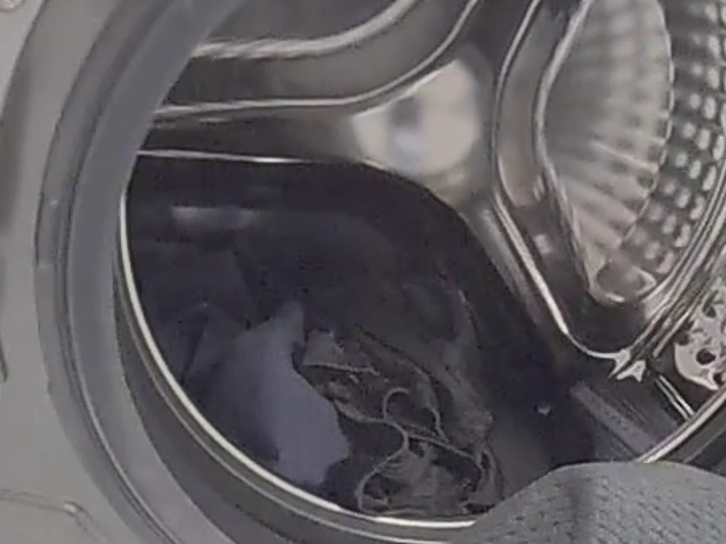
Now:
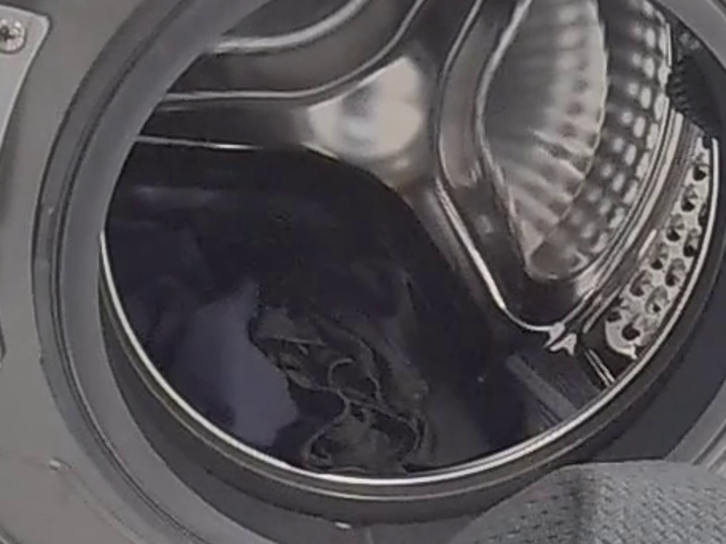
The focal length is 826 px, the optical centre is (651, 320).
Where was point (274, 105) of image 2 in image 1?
[317, 116]
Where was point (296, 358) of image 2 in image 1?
[347, 388]
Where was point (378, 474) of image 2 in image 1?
[438, 516]
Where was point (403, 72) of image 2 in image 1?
[455, 79]
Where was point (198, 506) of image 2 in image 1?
out of view
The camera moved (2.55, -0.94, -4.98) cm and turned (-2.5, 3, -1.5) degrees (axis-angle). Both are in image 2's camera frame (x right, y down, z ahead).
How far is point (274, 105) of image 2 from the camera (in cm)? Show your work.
In image 1: (317, 116)
Lens distortion: too large to triangulate
Depth by eye ≈ 50.9 cm
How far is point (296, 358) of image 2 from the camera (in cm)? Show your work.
In image 1: (347, 388)
Lens distortion: too large to triangulate
Depth by eye ≈ 46.3 cm
